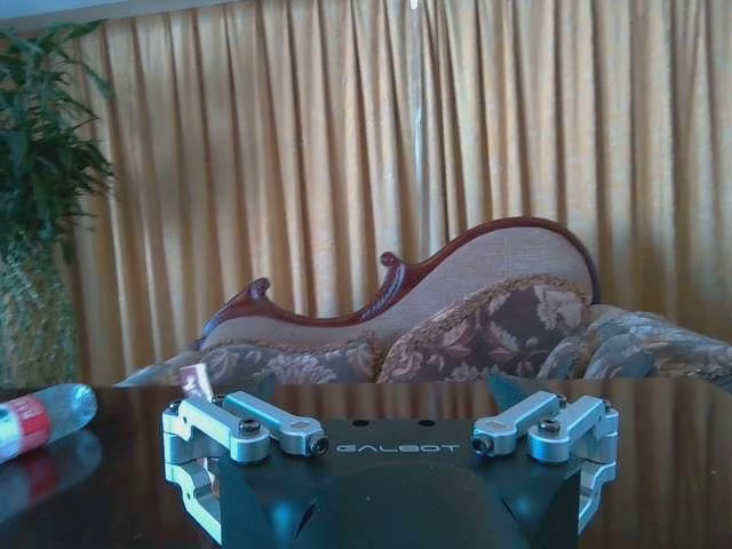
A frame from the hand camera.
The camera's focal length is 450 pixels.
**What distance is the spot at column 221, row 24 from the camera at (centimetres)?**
241.0

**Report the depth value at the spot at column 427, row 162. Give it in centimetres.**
231.9

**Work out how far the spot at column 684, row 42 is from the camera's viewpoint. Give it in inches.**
84.5

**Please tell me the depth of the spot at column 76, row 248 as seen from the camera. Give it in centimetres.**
260.4

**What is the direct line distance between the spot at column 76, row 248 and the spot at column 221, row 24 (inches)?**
60.0

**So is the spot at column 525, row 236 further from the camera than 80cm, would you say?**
Yep

